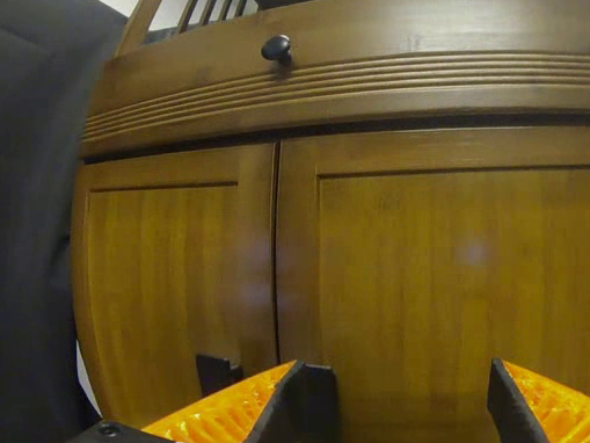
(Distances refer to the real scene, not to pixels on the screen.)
The direct distance between the spot at (449,137) and the spot at (400,59) works out to 85 millimetres.
The direct distance between the spot at (502,238) and the spot at (227,86) works out to 272 millimetres.
The direct distance between the spot at (351,305) and the spot at (283,36) works out to 254 millimetres.
The camera is separated from the spot at (502,238) by 215 millimetres.
Of the spot at (449,137) and the spot at (283,36), the one with the larger depth is the spot at (283,36).
